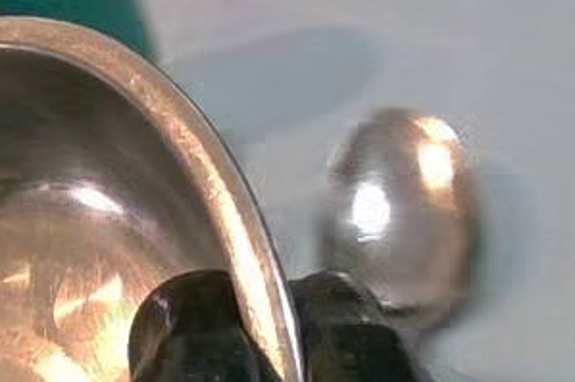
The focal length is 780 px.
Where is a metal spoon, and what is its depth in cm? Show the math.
Pixel: (399, 229)
Edge pixels: (325, 211), (477, 231)
Apparent size = √((477 - 325)² + (231 - 211)²) = 153 px
Physical size ≈ 3.5 cm
Distance from the camera = focal length × physical size / apparent size = 780 × 3.5 / 153 = 17.8 cm
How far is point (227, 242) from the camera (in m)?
0.083
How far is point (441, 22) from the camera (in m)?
0.287
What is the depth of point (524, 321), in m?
0.169
